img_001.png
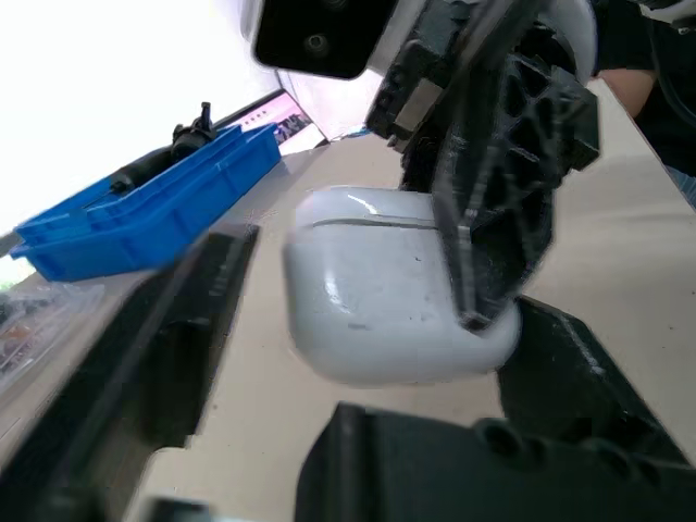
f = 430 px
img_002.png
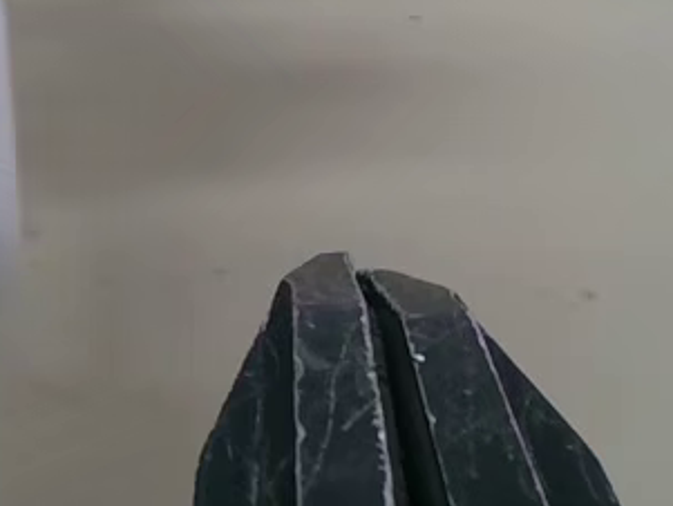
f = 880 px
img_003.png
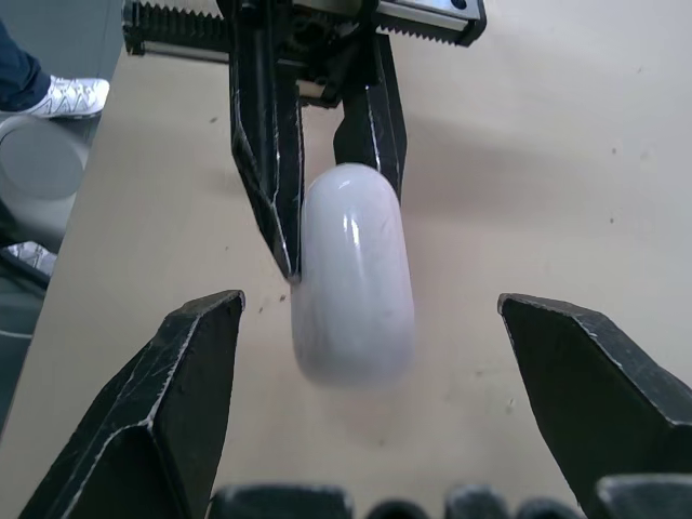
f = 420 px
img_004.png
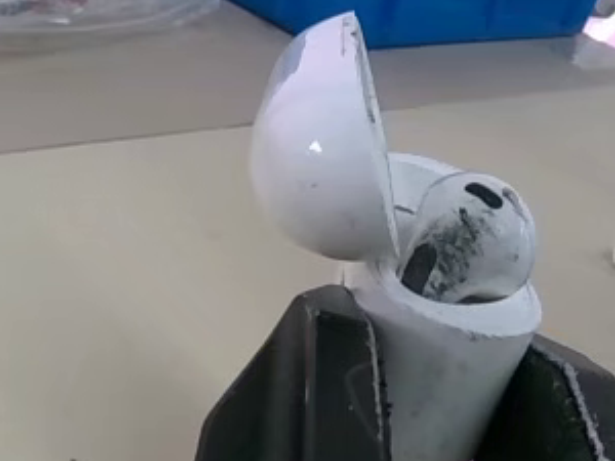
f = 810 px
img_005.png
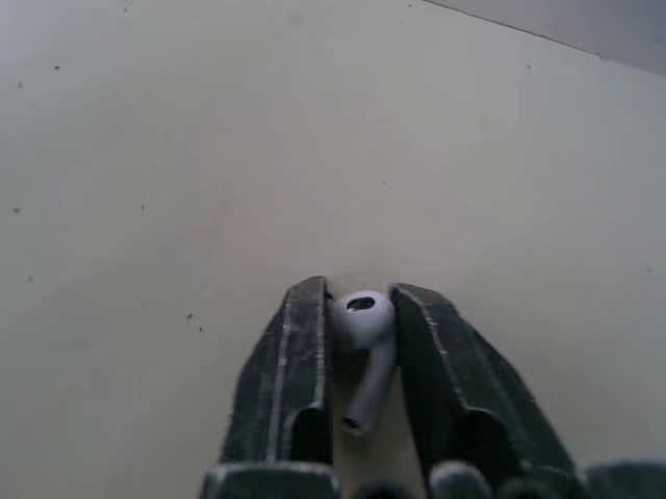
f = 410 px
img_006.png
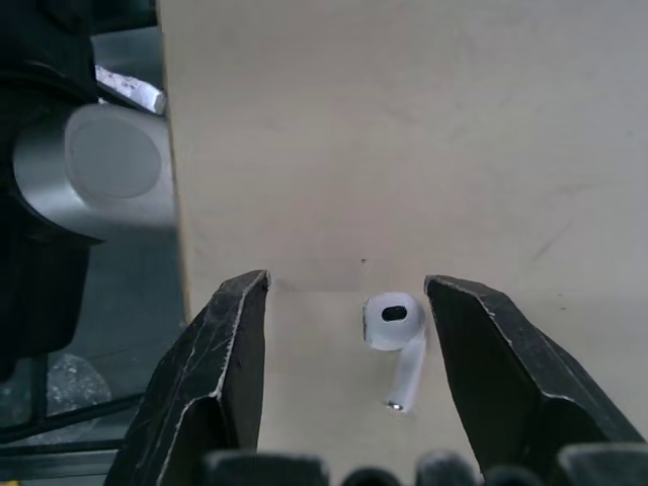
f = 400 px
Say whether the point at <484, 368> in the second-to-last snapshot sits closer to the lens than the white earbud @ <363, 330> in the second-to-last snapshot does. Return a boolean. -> True
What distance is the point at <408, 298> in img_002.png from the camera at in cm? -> 8.1 cm.
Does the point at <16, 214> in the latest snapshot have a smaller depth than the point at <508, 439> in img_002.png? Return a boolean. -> False
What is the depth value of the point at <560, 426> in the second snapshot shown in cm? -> 7.0 cm.
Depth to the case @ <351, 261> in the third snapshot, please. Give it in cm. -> 9.0 cm.
